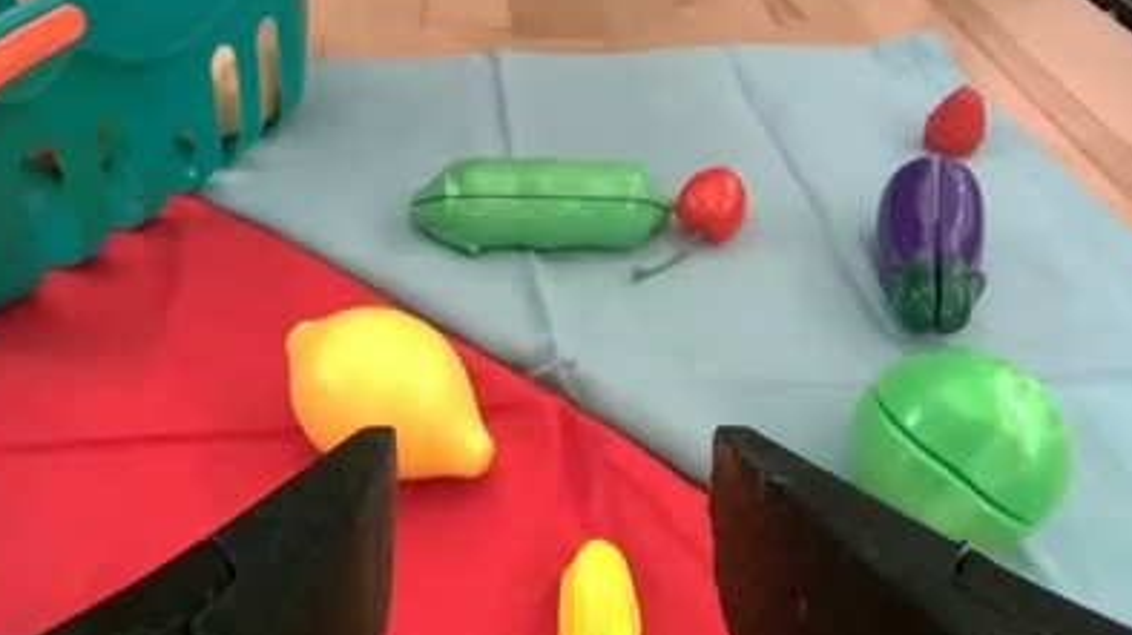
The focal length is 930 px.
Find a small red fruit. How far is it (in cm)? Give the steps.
Position in the image: (713, 205)
Edge pixels: (709, 168), (709, 242)
Apparent size = 242 - 168 = 74 px
True size ≈ 2.6 cm
Distance = focal length × true size / apparent size = 930 × 2.6 / 74 = 32.7 cm
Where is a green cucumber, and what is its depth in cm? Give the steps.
Position in the image: (541, 205)
Edge pixels: (409, 207), (670, 201)
Apparent size = √((670 - 409)² + (207 - 201)²) = 261 px
True size ≈ 9.0 cm
Distance = focal length × true size / apparent size = 930 × 9.0 / 261 = 32.1 cm
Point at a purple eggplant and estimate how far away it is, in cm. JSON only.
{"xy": [935, 239], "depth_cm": 28.9}
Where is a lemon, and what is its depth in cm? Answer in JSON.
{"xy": [383, 392], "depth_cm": 23.1}
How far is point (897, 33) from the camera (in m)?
0.479
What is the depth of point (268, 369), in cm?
27.7
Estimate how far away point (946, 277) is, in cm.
27.9
